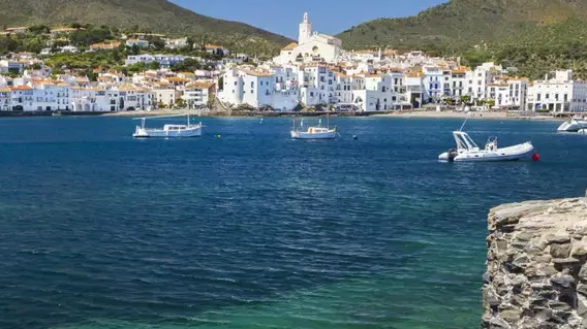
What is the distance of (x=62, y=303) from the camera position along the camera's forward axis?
16.0m

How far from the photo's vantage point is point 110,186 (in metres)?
41.1

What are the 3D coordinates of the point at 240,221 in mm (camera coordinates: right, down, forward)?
(-2063, 2176, 28868)

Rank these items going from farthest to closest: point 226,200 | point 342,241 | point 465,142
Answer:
point 465,142 → point 226,200 → point 342,241

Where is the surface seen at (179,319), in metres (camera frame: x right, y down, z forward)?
(-2.31, 3.13, 15.06)

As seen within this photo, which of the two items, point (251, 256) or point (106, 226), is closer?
point (251, 256)

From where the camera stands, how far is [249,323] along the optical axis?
14832mm

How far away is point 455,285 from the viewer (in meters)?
18.3

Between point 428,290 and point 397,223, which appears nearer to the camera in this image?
point 428,290

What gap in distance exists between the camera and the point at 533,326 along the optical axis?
806 cm

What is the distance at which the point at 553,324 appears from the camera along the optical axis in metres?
7.98

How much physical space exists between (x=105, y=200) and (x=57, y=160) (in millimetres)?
27299

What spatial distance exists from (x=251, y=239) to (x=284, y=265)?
13.9ft

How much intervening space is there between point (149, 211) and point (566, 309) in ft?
80.3

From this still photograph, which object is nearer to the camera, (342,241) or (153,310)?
(153,310)

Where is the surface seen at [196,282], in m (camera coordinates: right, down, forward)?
(-2.38, 2.89, 18.36)

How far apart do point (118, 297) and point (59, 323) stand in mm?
2265

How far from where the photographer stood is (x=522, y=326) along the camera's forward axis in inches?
320

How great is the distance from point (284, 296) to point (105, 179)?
29.8 meters

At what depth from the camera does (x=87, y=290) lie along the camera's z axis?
17.3 metres

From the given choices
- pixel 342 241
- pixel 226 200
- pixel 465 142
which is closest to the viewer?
pixel 342 241

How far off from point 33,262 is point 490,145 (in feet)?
151

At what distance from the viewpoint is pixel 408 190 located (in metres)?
40.4
